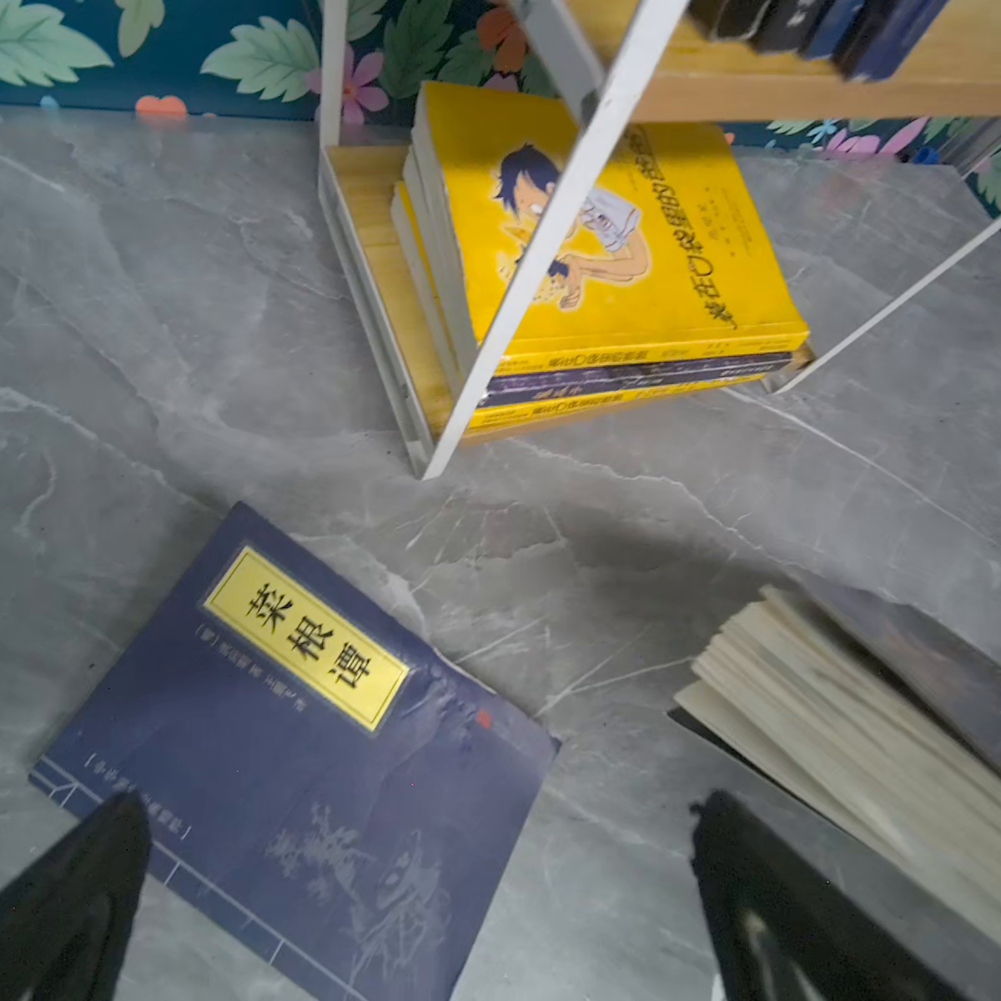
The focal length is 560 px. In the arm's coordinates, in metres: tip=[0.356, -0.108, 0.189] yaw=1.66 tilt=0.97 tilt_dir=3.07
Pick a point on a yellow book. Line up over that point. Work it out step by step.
Yellow book: at (666, 283)
Where the gripper would land: (328, 825)
Error right in the picture ≈ 0.157 m
Error up in the picture ≈ 0.244 m
Picture right, in the arm's axes = (cos(yaw), sin(yaw)) = (cos(1.66), sin(1.66)) = (-0.089, 0.996)
Picture up, in the arm's axes = (-sin(yaw), cos(yaw)) = (-0.996, -0.089)
Move = error right · picture right + error up · picture up = 0.157 · (-0.089, 0.996) + 0.244 · (-0.996, -0.089) = (-0.257, 0.135) m
Goal = tip + move = (0.356, -0.108) + (-0.257, 0.135) = (0.099, 0.027) m
Distance to move = √((-0.257)² + 0.135²) = 0.290 m
Lined up to begin with (within 0.02 m)? 0.290 ≥ 0.02, so no
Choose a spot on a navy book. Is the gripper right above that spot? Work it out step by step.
Navy book: at (337, 777)
Where the gripper would land: (328, 825)
Error right in the picture ≈ 0.003 m
Error up in the picture ≈ 0.017 m
Picture right, in the arm's axes = (cos(yaw), sin(yaw)) = (cos(1.66), sin(1.66)) = (-0.089, 0.996)
Picture up, in the arm's axes = (-sin(yaw), cos(yaw)) = (-0.996, -0.089)
Move = error right · picture right + error up · picture up = 0.003 · (-0.089, 0.996) + 0.017 · (-0.996, -0.089) = (-0.017, 0.001) m
Goal = tip + move = (0.356, -0.108) + (-0.017, 0.001) = (0.339, -0.107) m
Distance to move = √((-0.017)² + 0.001²) = 0.017 m
Lined up (within 0.02 m)? 0.017 < 0.02, so yes
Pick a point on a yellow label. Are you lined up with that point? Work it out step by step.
Yellow label: at (265, 606)
Where the gripper would land: (328, 825)
Error right in the picture ≈ -0.036 m
Error up in the picture ≈ 0.081 m
Picture right, in the arm's axes = (cos(yaw), sin(yaw)) = (cos(1.66), sin(1.66)) = (-0.089, 0.996)
Picture up, in the arm's axes = (-sin(yaw), cos(yaw)) = (-0.996, -0.089)
Move = error right · picture right + error up · picture up = -0.036 · (-0.089, 0.996) + 0.081 · (-0.996, -0.089) = (-0.077, -0.043) m
Goal = tip + move = (0.356, -0.108) + (-0.077, -0.043) = (0.279, -0.151) m
Distance to move = √((-0.077)² + (-0.043)²) = 0.088 m
Lined up (within 0.02 m)? 0.088 ≥ 0.02, so no
